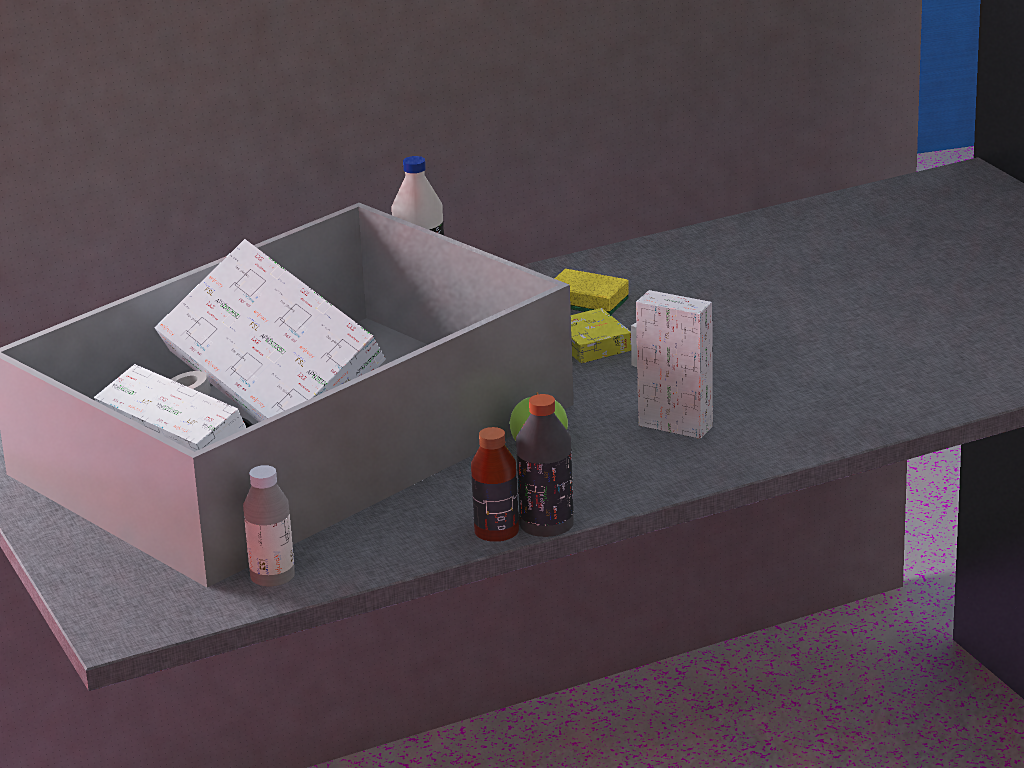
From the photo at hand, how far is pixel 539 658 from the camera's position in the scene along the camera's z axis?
4345mm

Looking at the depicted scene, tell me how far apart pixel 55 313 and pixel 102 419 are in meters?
0.68

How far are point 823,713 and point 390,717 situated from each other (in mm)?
705

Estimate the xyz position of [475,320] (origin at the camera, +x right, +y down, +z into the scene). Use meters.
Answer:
(-0.048, -0.083, 3.463)

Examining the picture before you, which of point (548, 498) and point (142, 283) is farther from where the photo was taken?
point (142, 283)

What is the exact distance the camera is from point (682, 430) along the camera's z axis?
3.30m

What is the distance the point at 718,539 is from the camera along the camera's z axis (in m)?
4.41

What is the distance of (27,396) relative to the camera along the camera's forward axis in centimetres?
317.8

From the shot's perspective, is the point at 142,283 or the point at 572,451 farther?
the point at 142,283

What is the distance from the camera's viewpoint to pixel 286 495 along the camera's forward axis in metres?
3.07

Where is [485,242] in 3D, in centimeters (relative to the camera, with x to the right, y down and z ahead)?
(-4.0, -21.3, 397.3)

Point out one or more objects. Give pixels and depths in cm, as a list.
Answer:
- bottle [268, 529]: 299.0 cm

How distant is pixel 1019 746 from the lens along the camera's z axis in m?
4.20

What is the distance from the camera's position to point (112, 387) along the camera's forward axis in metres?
3.20

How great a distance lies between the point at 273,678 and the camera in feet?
13.54

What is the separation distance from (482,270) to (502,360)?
0.624ft

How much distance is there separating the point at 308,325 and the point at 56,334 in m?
0.31
